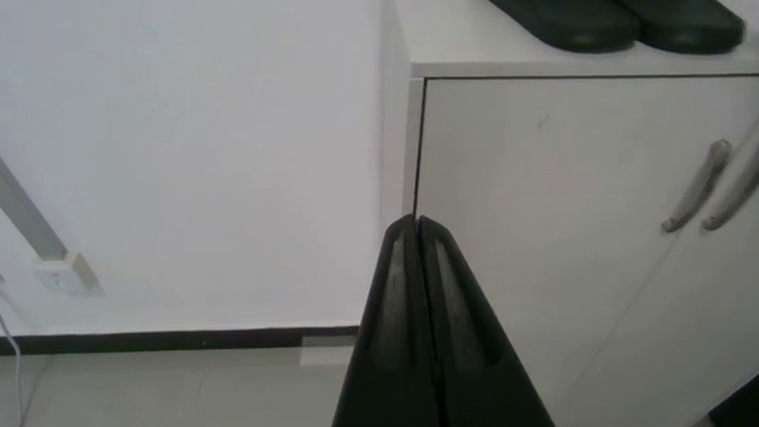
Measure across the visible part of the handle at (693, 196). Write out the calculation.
Real size ≈ 7.9 cm
Opposite edges: (672, 231), (728, 142)
Apparent size = √((728 - 672)² + (231 - 142)²) = 105 px
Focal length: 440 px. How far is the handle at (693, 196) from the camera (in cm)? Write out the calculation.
Depth = focal length × real size / apparent size = 440 × 7.9 / 105 = 33.1 cm
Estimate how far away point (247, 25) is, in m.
0.49
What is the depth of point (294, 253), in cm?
72.7
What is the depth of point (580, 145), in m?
0.30
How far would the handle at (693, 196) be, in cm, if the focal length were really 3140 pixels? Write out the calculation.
Depth = focal length × real size / apparent size = 3140 × 7.9 / 105 = 236.2 cm
